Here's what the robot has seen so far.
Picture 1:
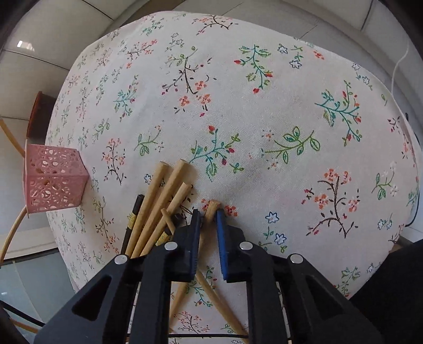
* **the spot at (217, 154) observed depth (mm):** 125
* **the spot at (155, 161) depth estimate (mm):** 145
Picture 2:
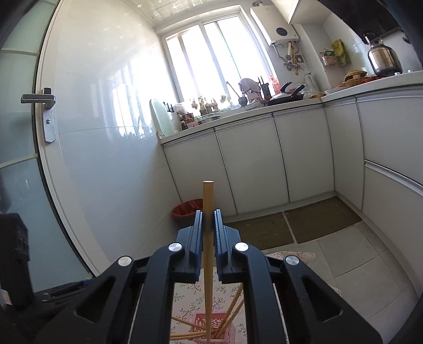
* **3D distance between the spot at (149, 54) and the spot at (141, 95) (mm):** 621
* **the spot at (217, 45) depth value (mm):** 1445
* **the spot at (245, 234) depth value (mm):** 1062
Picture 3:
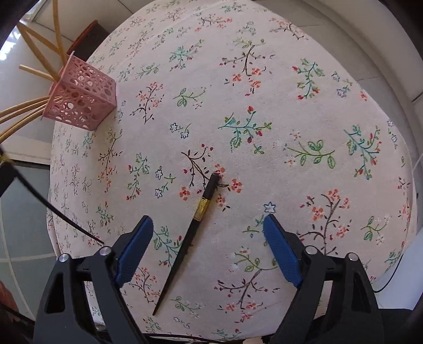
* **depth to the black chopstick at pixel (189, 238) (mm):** 138
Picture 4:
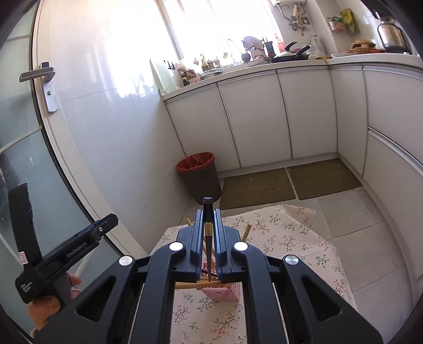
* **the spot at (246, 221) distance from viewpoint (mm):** 521
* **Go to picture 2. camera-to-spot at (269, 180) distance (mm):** 1088
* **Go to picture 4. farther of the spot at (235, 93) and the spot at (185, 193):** spot at (185, 193)
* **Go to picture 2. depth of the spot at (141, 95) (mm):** 1001
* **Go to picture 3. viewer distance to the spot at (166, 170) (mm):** 153
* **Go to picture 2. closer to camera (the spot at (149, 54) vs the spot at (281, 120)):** spot at (281, 120)
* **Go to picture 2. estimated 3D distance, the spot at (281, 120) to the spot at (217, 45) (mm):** 1301
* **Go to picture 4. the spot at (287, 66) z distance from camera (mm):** 774
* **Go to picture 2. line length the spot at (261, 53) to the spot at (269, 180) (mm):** 1394
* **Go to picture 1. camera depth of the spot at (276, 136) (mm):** 109
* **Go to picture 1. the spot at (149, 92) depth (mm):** 148
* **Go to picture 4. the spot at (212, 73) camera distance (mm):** 1298
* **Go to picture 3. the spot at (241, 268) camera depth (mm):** 121
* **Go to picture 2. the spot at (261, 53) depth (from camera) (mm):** 1344
